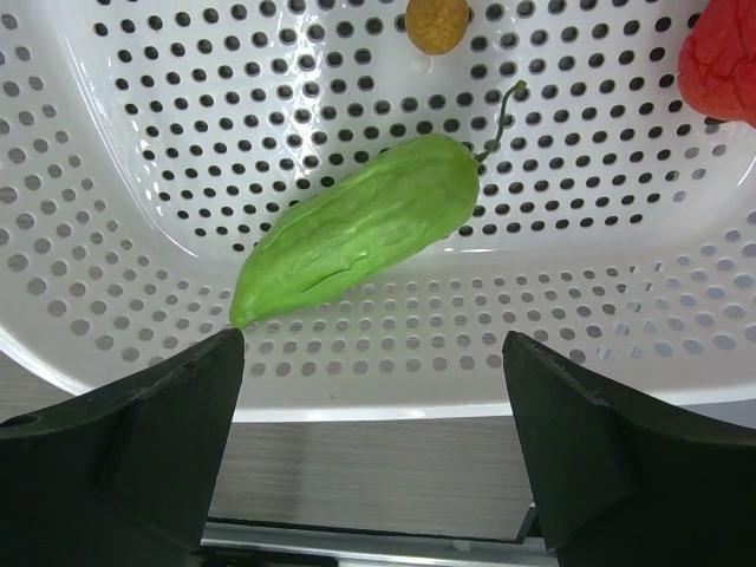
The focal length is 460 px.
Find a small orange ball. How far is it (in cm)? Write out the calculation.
Location: (437, 23)
Edges: (406, 27), (466, 27)
Size in pixels = 466 - 406 = 60 px
Real size: about 2.2 cm
Distance from the camera = focal length * real size / size in pixels = 460 * 2.2 / 60 = 16.9 cm
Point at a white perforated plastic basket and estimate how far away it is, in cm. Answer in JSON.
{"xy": [167, 124], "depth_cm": 21.1}
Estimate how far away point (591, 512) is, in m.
0.09
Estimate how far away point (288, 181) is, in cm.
22.4
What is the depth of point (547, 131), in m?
0.21
